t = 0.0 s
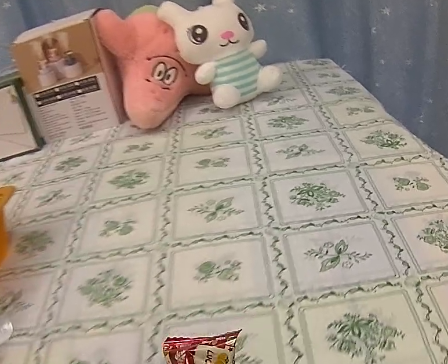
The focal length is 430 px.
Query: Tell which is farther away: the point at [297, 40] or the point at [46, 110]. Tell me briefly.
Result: That's the point at [297, 40].
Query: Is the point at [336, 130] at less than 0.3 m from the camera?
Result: nope
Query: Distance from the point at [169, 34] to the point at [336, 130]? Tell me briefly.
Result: Best guess: 0.289 m.
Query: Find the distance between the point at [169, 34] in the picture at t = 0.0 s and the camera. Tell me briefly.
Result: Estimated at 0.633 m.
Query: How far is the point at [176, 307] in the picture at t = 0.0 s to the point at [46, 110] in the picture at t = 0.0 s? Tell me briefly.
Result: Around 0.464 m, point to point.
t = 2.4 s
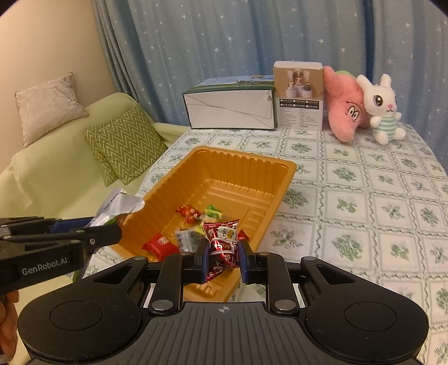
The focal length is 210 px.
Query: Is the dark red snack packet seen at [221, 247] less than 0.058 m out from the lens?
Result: nope
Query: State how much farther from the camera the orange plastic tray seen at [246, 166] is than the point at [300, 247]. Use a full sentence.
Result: The orange plastic tray seen at [246, 166] sits 0.091 m further back.
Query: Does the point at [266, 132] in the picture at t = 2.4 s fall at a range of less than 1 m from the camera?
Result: yep
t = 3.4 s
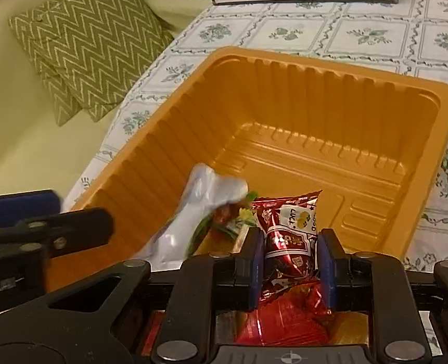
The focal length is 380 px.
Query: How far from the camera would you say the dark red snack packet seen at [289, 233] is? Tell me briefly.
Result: About 0.141 m.
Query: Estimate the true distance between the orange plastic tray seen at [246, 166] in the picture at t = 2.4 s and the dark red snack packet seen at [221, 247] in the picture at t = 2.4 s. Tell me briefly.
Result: About 0.268 m.
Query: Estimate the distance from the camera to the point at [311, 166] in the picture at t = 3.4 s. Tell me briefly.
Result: Looks like 0.305 m.
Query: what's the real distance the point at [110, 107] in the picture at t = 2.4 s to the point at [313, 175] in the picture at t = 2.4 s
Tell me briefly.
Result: ~1.257 m
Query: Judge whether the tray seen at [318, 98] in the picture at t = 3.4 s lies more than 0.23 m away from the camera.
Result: yep
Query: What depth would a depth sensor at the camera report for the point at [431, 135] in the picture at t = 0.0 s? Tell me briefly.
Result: Somewhere near 0.879 m.
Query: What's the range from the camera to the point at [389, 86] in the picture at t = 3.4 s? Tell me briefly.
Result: That's 0.248 m.
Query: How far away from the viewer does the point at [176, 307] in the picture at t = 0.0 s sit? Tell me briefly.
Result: Close to 0.324 m.
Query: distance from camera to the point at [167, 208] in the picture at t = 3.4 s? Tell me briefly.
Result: Its depth is about 0.316 m.
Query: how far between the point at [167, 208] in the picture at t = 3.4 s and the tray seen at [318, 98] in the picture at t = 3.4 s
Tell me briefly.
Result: About 0.150 m.
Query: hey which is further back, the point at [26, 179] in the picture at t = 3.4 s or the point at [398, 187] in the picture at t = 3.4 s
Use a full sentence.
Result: The point at [26, 179] in the picture at t = 3.4 s is further away.
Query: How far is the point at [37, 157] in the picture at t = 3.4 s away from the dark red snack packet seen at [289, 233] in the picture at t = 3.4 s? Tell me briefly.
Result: Roughly 1.087 m.
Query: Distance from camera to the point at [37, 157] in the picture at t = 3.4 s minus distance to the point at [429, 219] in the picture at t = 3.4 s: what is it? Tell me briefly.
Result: 0.817 m more distance.
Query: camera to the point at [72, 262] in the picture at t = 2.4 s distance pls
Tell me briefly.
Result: Approximately 0.104 m.
